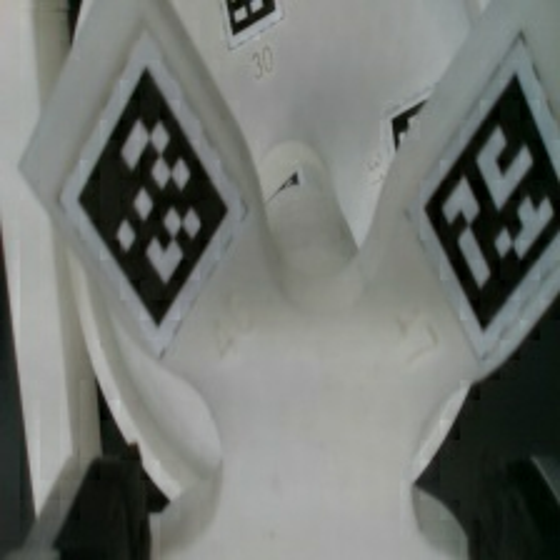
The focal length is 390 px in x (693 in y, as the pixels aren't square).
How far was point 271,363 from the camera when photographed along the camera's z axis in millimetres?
78

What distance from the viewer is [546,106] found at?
7.1cm

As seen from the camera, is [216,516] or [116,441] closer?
[216,516]

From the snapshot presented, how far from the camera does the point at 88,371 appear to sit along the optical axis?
0.199m

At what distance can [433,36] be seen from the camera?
6.93 inches

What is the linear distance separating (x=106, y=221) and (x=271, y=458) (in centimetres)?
4.1

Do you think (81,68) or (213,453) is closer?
(81,68)

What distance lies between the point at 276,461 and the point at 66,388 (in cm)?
14.5

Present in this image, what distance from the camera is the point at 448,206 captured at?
0.241ft

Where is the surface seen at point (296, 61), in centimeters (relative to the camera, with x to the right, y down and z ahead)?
(0.5, -5.4, 17.6)

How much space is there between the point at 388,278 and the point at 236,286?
0.029m

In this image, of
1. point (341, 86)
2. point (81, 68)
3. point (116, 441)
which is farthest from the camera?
point (116, 441)

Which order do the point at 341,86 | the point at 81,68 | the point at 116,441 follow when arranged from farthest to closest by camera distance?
1. the point at 116,441
2. the point at 341,86
3. the point at 81,68

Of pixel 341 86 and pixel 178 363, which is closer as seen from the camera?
pixel 178 363

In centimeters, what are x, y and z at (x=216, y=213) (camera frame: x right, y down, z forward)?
(-1.2, -0.6, 7.3)

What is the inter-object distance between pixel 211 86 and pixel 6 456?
0.202 meters

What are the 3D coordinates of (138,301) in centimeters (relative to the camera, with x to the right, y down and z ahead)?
(-2.8, 0.3, 7.5)

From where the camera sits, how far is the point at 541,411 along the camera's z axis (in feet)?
0.715

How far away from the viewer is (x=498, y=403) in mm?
216

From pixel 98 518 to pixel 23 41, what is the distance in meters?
0.132

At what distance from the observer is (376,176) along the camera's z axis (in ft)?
0.615

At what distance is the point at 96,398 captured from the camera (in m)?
0.205

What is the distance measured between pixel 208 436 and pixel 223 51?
110 mm
